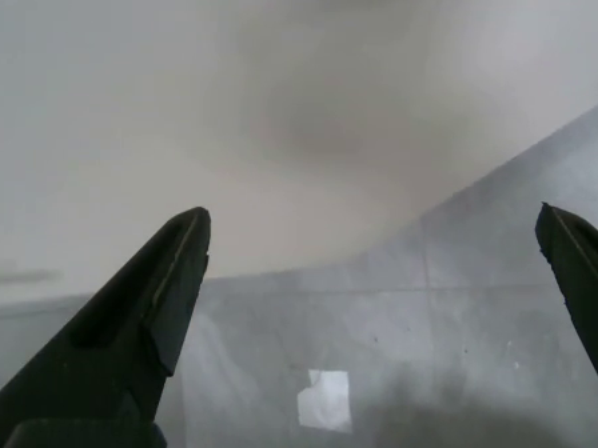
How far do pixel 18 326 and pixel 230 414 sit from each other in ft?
1.34

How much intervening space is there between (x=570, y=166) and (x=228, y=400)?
0.75m

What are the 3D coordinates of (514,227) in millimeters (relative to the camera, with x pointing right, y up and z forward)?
(302, -5, 585)

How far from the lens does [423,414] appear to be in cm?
65.8

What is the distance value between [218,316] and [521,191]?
625 mm

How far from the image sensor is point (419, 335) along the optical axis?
666 millimetres

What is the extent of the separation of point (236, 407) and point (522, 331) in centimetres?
57.0

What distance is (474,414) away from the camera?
612 millimetres

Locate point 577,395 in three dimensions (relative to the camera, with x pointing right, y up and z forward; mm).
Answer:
(365, -226, 534)

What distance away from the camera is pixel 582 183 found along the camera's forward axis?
53.3 cm

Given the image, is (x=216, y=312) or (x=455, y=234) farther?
(x=216, y=312)

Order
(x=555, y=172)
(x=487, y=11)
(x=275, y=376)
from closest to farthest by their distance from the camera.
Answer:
(x=487, y=11), (x=555, y=172), (x=275, y=376)

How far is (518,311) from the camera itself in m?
0.58

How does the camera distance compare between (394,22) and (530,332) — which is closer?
(394,22)

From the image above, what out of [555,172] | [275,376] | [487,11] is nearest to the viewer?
[487,11]

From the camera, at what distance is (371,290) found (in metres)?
0.72

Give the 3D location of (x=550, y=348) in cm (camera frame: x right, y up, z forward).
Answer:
(34.0, -16.9, 55.6)

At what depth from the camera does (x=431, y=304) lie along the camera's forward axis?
657 mm

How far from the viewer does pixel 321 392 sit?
0.77 metres

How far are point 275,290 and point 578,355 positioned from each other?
50.9cm

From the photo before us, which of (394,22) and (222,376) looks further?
(222,376)

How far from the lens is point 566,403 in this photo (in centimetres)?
54.1

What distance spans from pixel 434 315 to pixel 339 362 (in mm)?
194
